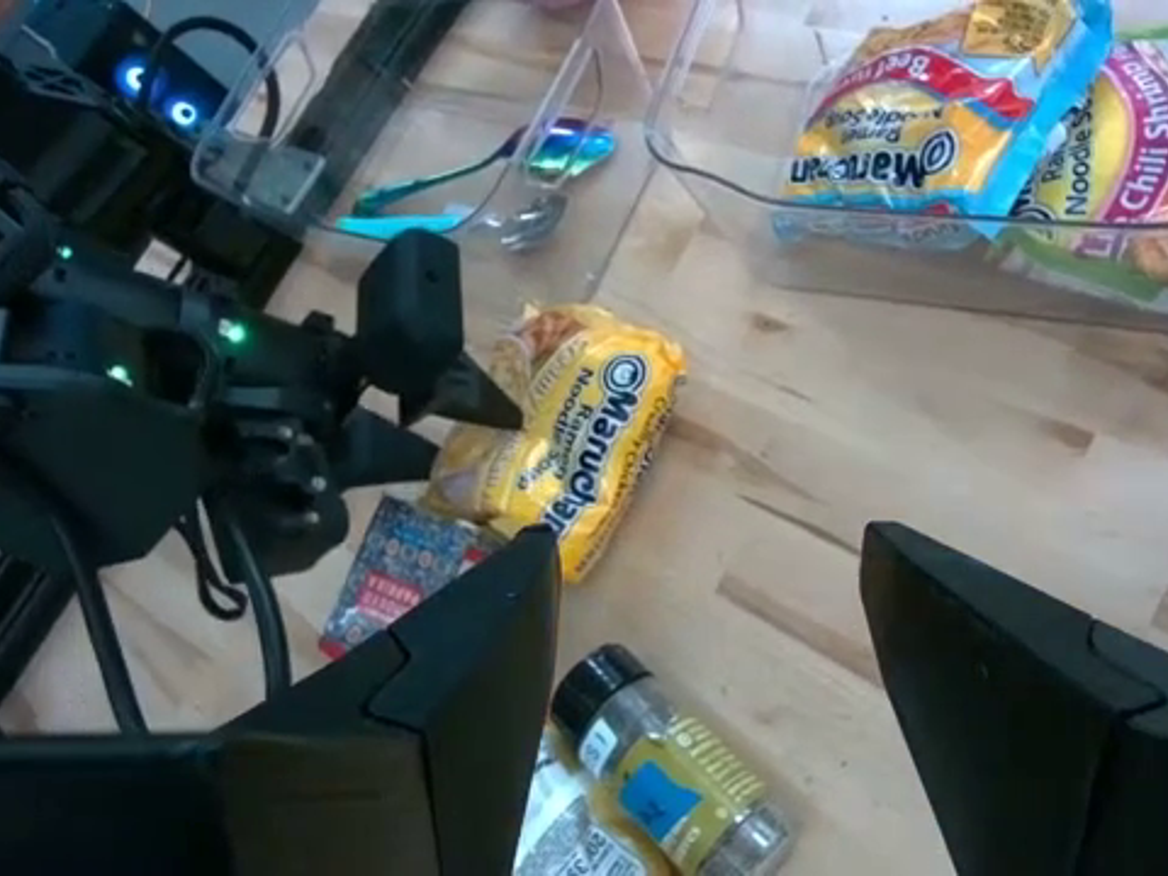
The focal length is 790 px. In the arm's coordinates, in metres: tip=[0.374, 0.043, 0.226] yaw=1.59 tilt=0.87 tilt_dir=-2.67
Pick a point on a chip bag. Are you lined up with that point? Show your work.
Chip bag: pixel (935, 113)
Where the gripper would land if lowered straight down: (960, 693)
Gap right in the picture ≈ 0.030 m, after correcting for the viewing angle (in raw pixels, the point is left of the landing spot)
Gap up in the picture ≈ 0.216 m
Picture right, in the arm's axes = (cos(yaw), sin(yaw)) = (cos(1.59), sin(1.59)) = (-0.019, 1.000)
Picture up, in the arm's axes = (-sin(yaw), cos(yaw)) = (-1.000, -0.019)
Move = gap right × picture right + gap up × picture up = 0.030 × (-0.019, 1.000) + 0.216 × (-1.000, -0.019) = (-0.217, 0.026) m
Target = tip + move = (0.374, 0.043) + (-0.217, 0.026) = (0.157, 0.069) m
Length of the move = √((-0.217)² + 0.026²) = 0.219 m
Lined up (within 0.02 m)? 0.219 ≥ 0.02, so no
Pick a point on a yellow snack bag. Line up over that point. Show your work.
Yellow snack bag: pixel (590, 368)
Where the gripper would land if lowered straight down: (960, 693)
Gap right in the picture ≈ -0.137 m
Gap up in the picture ≈ 0.146 m
Picture right, in the arm's axes = (cos(yaw), sin(yaw)) = (cos(1.59), sin(1.59)) = (-0.019, 1.000)
Picture up, in the arm's axes = (-sin(yaw), cos(yaw)) = (-1.000, -0.019)
Move = gap right × picture right + gap up × picture up = -0.137 × (-0.019, 1.000) + 0.146 × (-1.000, -0.019) = (-0.143, -0.140) m
Target = tip + move = (0.374, 0.043) + (-0.143, -0.140) = (0.231, -0.097) m
Length of the move = √((-0.143)² + (-0.140)²) = 0.200 m
Lined up to begin with (within 0.02 m)? 0.200 ≥ 0.02, so no
